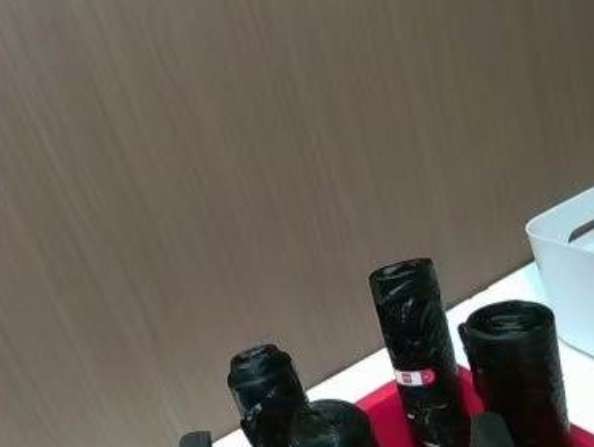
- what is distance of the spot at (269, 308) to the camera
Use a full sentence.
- The photo places the spot at (269, 308) at a depth of 604 millimeters.
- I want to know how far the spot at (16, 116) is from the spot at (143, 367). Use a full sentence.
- The distance of the spot at (16, 116) from the spot at (143, 367) is about 235 millimeters.
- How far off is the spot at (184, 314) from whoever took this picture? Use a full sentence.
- The z-distance from the camera to the spot at (184, 314) is 570 millimeters.
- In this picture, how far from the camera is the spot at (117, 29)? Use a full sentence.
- The scene depth at the spot at (117, 29) is 506 millimeters.
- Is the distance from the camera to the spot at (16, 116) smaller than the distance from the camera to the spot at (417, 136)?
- yes
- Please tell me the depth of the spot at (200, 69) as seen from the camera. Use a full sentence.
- Seen from the camera, the spot at (200, 69) lies at a depth of 539 millimeters.
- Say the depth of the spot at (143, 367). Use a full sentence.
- The photo places the spot at (143, 367) at a depth of 561 millimeters.
